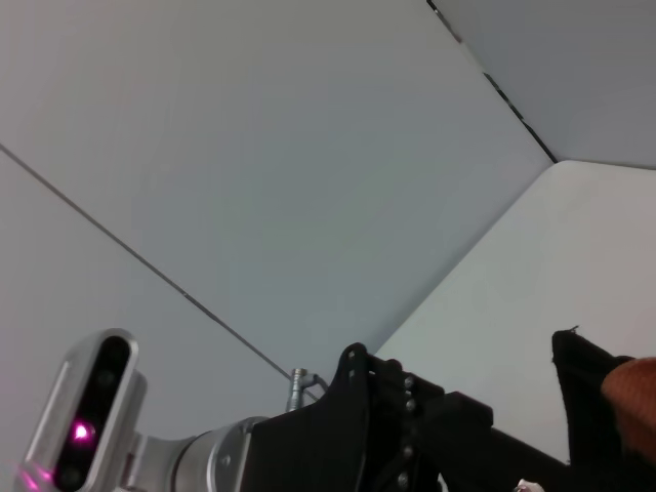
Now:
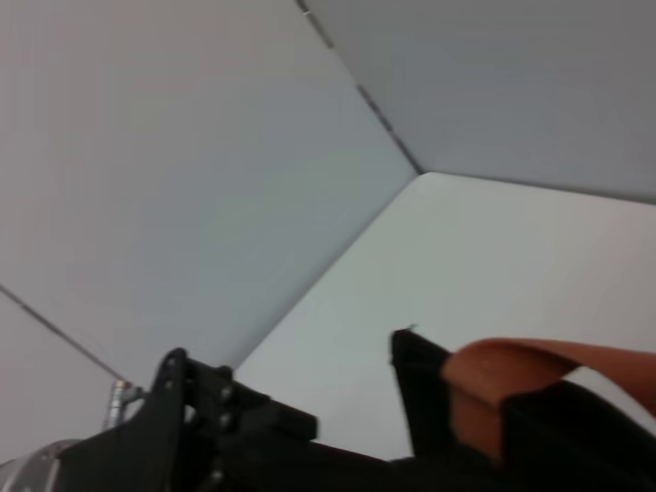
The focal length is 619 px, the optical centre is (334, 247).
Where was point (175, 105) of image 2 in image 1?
[313, 110]
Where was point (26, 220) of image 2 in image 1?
[188, 222]
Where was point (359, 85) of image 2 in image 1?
[489, 76]
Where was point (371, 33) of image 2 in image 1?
[503, 25]
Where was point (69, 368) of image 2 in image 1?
[226, 354]
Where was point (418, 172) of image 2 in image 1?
[553, 161]
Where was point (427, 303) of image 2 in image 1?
[568, 296]
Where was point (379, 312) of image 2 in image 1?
[516, 304]
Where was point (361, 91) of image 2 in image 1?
[491, 82]
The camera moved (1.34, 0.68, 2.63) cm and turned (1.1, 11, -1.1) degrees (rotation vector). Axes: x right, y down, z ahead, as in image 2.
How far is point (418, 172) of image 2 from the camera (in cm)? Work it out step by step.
In image 1: (553, 161)
Lens distortion: small
Corrected for the turn = (553, 161) rotated by (-1.1, -11, 1.1) degrees = (427, 180)
Shift in x = 427 - 418 = 9 px, too small to triangulate
Estimated depth ≈ 81.4 cm
